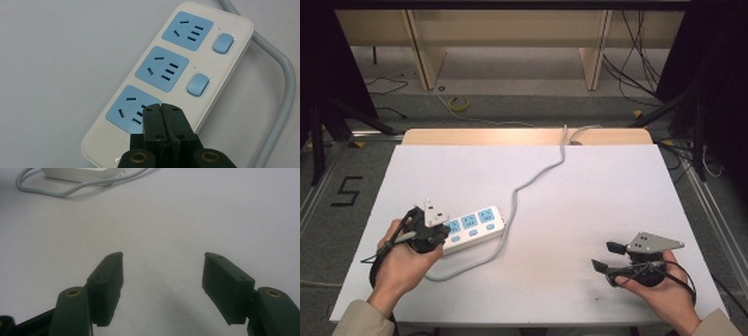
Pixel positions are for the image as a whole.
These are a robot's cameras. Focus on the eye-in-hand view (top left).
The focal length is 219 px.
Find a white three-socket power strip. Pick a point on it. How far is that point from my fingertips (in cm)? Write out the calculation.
Where the fingertips would meet: pixel (162, 119), depth ≈ 11.2 cm
White three-socket power strip: pixel (171, 81), depth ≈ 17.2 cm
Forward = object depth − fingertip depth = 17.2 − 11.2 = 6.0 cm
Right of the fingertips ≈ 1.3 cm
Down from the fingertips ≈ -2.6 cm
Straight-line distance = √(forward² + right² + down²) = √(6.0² + 1.3² + (-2.6)²) = 6.7 cm
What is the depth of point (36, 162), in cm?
20.1
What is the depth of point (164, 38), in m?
0.189
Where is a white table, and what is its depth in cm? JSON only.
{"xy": [10, 87], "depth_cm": 24.2}
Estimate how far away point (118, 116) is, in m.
0.170
